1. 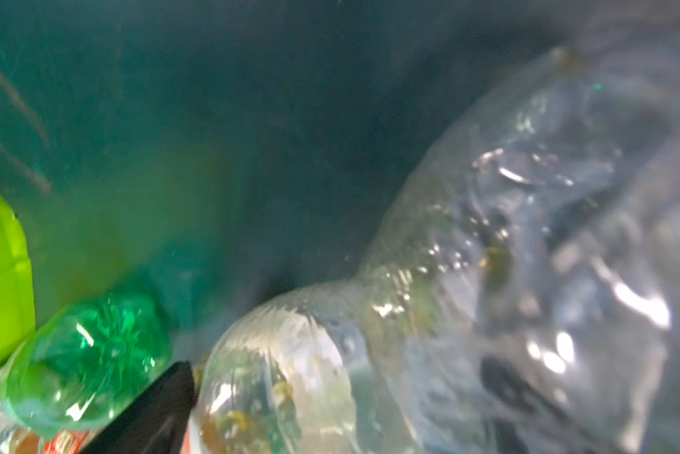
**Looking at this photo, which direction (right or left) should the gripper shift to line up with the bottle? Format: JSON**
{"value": "left"}

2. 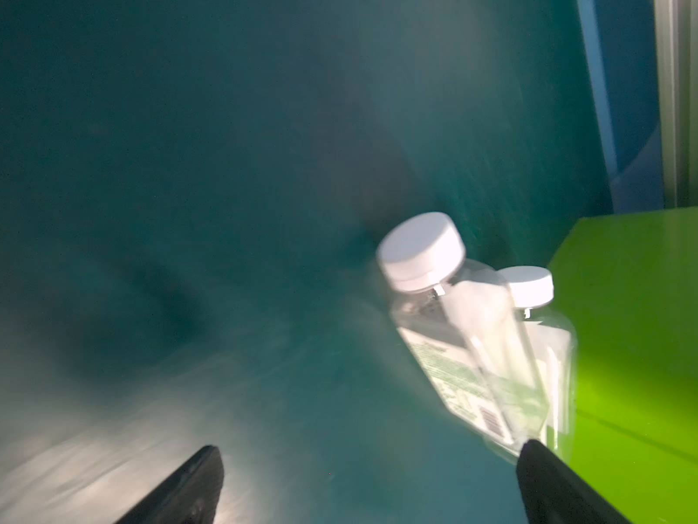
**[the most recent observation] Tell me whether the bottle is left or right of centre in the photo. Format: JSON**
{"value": "right"}

